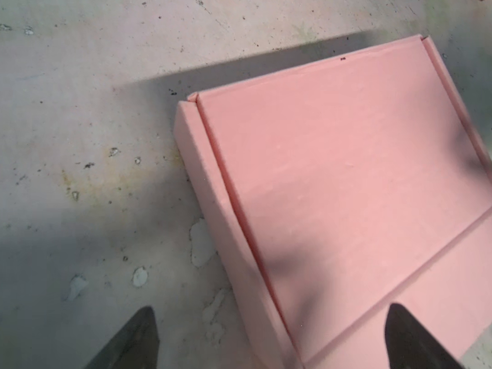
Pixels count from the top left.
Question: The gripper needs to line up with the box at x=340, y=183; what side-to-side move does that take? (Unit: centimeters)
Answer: Roughly 3.3 cm right for the box at x=340, y=183.

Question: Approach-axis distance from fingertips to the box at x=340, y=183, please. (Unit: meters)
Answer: About 0.050 m.

